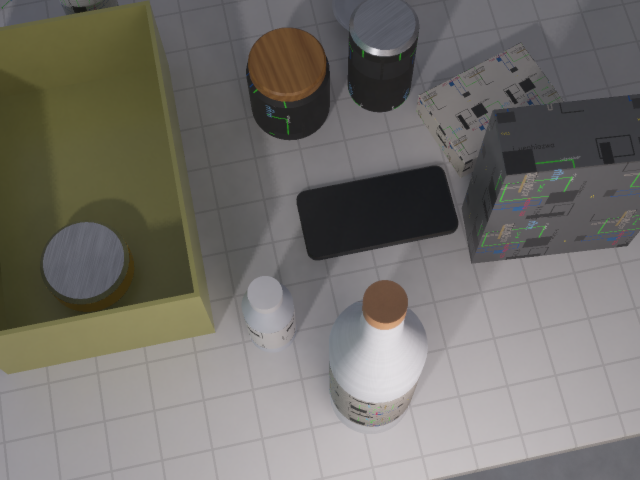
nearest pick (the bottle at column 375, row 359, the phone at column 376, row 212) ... The bottle
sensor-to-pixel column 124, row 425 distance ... 94.4 cm
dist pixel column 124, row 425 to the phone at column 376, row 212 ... 31.7 cm
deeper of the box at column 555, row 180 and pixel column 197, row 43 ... Pixel column 197, row 43
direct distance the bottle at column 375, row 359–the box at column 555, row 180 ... 21.6 cm
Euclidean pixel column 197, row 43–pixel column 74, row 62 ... 13.4 cm
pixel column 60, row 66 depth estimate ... 103.0 cm
